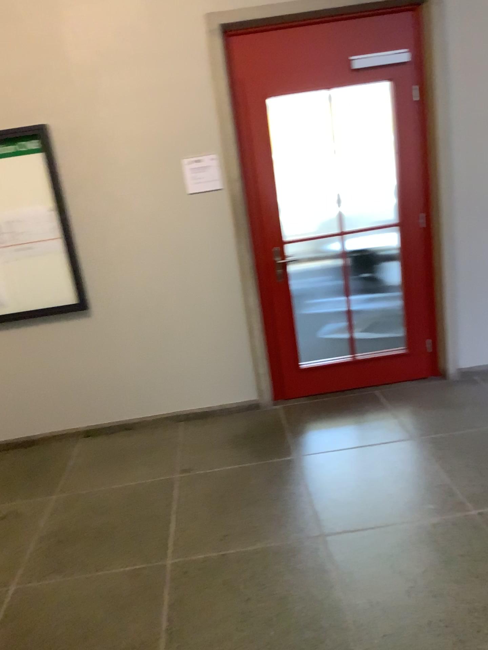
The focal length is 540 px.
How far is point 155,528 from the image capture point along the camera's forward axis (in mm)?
2572

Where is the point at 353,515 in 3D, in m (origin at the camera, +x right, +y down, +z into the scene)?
(0.51, 0.91, 2.46)

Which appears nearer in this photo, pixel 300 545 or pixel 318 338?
pixel 300 545

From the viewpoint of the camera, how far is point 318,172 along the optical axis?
11.2 feet

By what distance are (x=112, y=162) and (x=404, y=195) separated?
1.85 metres

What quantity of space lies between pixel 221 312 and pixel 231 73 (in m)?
1.47

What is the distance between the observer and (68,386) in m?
3.58

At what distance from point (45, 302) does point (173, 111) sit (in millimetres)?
1425

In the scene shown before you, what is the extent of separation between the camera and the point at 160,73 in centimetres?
316

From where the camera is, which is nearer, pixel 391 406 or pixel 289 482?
pixel 289 482

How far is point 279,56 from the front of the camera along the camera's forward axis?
3232 millimetres

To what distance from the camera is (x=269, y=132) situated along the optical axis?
332 cm

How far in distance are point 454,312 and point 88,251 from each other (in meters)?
2.44

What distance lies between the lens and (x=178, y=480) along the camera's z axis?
296 cm

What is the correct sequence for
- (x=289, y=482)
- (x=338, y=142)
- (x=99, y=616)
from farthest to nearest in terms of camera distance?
1. (x=338, y=142)
2. (x=289, y=482)
3. (x=99, y=616)

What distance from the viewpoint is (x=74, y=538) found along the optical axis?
2580mm

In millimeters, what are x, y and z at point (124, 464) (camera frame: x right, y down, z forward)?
(-705, 876, 3209)

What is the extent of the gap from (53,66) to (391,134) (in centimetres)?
208

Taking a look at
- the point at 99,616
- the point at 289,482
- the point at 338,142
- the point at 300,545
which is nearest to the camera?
the point at 99,616

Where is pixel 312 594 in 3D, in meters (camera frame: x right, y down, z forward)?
(0.27, 1.05, 2.05)

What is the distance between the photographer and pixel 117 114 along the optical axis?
3.19 metres

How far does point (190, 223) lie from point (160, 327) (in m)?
0.71

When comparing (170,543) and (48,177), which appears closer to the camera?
(170,543)
